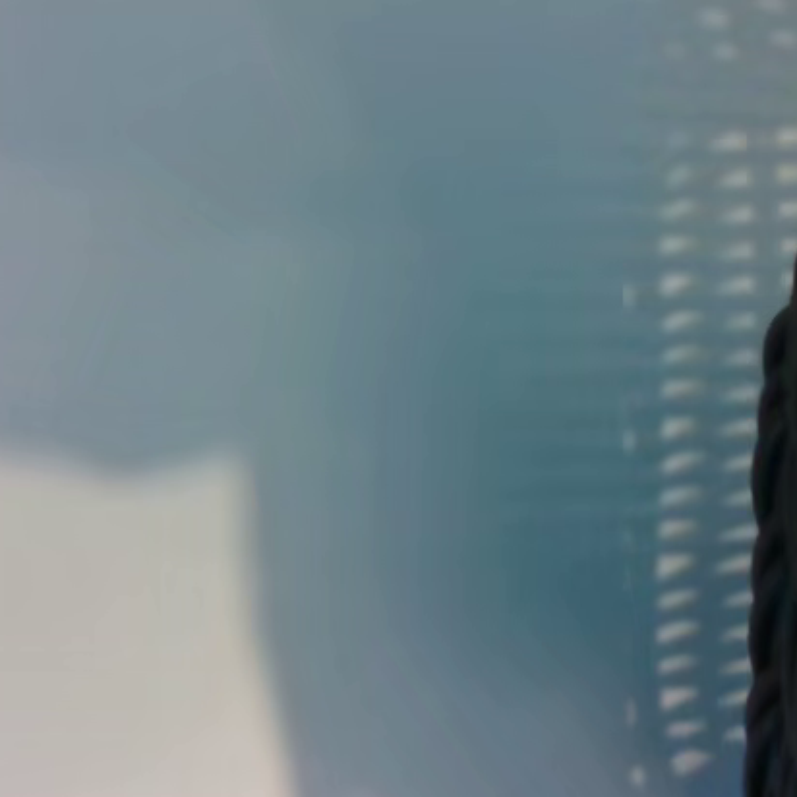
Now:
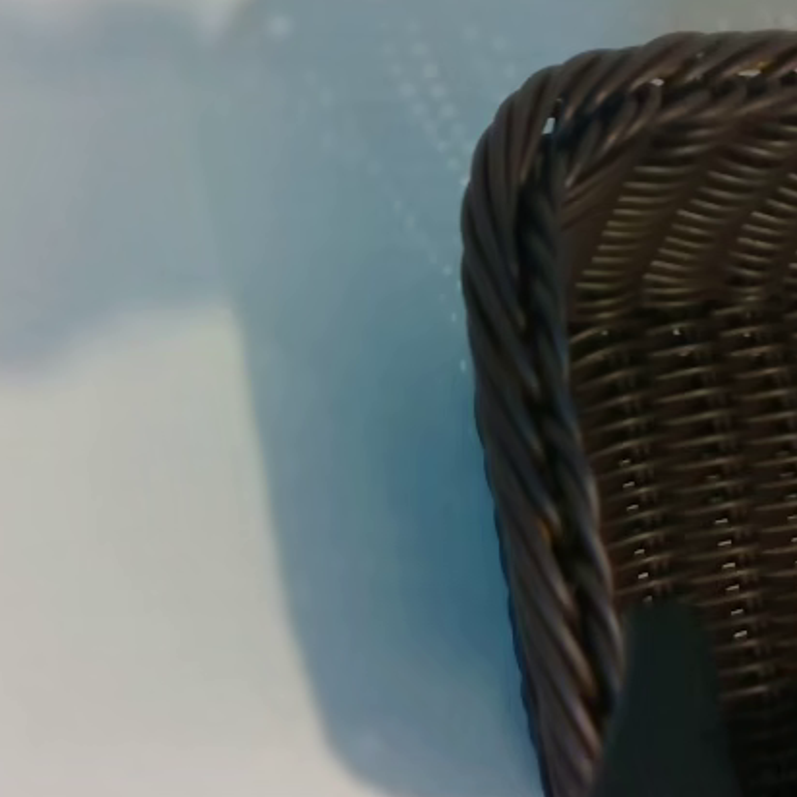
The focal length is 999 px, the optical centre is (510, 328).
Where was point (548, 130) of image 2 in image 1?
moved
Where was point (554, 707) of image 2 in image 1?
moved
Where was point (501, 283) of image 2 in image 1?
moved
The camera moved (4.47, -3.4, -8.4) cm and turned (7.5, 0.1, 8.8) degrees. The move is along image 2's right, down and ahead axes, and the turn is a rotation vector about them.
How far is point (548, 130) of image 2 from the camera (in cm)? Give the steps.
Match in image 1: it moved, so can't triangulate
Estimated depth ≈ 9.7 cm
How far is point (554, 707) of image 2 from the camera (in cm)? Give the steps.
Match in image 1: it moved, so can't triangulate
Estimated depth ≈ 9.5 cm
